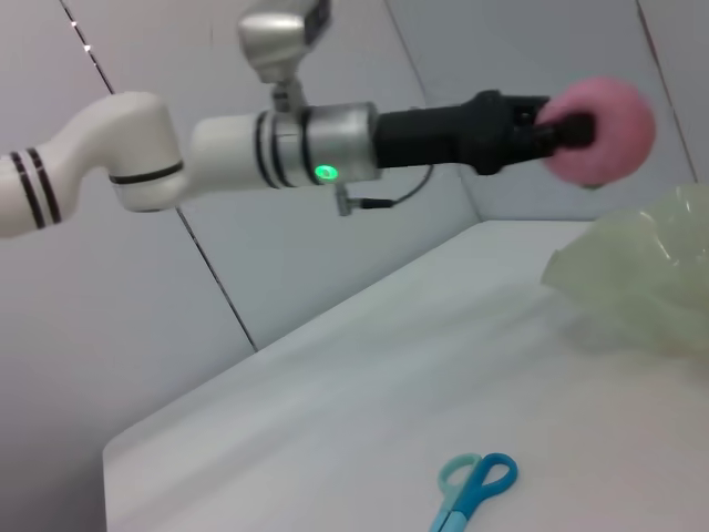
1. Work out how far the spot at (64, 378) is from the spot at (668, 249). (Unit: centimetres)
67.7 cm
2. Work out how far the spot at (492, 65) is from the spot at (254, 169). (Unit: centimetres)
40.7 cm
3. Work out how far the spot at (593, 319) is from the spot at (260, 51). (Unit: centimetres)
33.4 cm
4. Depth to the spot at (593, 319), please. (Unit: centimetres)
55.4 cm
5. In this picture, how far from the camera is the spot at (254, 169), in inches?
19.7 in
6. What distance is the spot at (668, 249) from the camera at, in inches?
22.4 in
